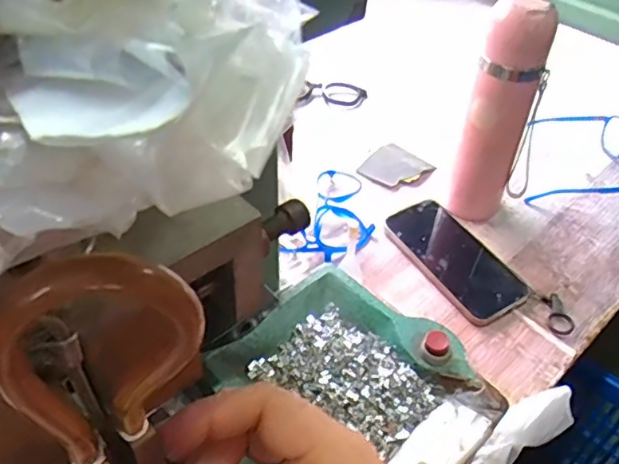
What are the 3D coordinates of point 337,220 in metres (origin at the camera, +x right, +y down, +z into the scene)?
(0.031, -0.013, 0.618)

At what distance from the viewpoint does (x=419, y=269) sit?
0.587 metres

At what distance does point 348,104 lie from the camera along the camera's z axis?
0.814m

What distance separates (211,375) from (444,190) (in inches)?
15.37

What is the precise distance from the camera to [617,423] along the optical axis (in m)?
0.913

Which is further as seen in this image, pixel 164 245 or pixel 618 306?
pixel 618 306

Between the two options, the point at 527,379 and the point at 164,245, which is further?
the point at 527,379

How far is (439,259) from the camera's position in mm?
585

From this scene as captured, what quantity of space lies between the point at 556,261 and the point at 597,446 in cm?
56.2

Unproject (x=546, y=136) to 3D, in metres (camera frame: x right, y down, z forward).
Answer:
(0.321, -0.130, 0.759)

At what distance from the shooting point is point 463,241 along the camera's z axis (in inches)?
23.91

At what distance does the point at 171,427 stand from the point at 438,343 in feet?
0.831

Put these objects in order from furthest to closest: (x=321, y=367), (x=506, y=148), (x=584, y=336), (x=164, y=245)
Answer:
(x=506, y=148) → (x=584, y=336) → (x=321, y=367) → (x=164, y=245)

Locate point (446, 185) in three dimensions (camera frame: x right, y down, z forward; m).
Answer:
(0.168, -0.057, 0.691)

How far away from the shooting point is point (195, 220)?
0.171 metres

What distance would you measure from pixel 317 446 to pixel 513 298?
1.275 ft

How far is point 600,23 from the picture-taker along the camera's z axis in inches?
41.33

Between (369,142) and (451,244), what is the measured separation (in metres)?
0.202

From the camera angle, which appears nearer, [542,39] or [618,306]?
[542,39]

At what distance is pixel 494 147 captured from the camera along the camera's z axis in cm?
58.8

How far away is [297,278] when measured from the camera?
0.580m

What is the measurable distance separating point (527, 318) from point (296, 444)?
39.2cm

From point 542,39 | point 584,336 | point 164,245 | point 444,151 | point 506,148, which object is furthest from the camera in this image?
point 444,151
